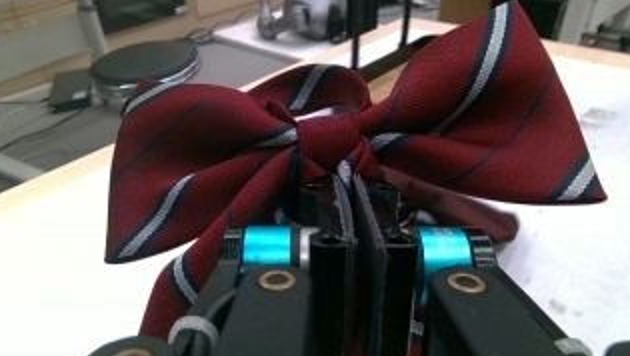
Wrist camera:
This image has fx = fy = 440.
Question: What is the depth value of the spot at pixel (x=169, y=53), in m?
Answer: Close to 1.289 m.

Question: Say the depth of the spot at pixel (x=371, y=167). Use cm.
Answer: Around 11.0 cm.

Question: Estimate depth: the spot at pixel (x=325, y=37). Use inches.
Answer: 96.2 in, roughly.

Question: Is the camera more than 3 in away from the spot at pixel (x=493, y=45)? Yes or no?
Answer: yes

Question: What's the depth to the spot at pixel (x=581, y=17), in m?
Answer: The depth is 1.903 m.

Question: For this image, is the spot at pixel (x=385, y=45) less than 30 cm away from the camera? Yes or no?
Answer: no

